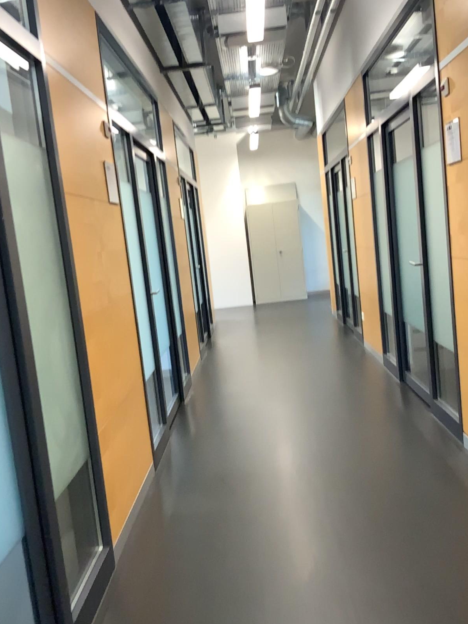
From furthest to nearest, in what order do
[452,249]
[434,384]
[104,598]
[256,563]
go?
[434,384], [452,249], [256,563], [104,598]

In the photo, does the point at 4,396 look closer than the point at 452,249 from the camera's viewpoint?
Yes

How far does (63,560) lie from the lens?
2079 millimetres

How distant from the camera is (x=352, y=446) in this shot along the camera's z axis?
12.5ft

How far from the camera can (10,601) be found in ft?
6.90

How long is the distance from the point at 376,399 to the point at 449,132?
228 centimetres

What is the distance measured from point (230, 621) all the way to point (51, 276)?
1410 millimetres

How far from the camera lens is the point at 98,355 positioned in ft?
9.12

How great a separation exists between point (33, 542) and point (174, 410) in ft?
8.95

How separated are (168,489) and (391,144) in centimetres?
291

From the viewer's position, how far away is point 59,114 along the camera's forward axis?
8.37 feet

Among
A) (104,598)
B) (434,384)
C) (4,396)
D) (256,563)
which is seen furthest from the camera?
(434,384)

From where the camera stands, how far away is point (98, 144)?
3.19 m

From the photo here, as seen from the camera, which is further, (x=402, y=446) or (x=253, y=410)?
(x=253, y=410)

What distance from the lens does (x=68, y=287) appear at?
8.24 feet

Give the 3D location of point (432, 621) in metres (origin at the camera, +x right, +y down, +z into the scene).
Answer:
(0.66, 1.03, 2.08)

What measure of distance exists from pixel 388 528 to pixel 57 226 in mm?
1893

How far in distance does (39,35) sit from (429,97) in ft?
7.71

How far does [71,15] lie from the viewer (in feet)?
9.83

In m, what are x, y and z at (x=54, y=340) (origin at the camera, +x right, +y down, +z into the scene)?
(-0.67, 0.11, 2.32)

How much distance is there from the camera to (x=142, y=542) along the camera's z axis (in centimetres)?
284

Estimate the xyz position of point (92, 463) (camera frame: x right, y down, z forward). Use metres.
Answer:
(-0.59, 0.63, 2.59)

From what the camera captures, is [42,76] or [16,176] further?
[42,76]
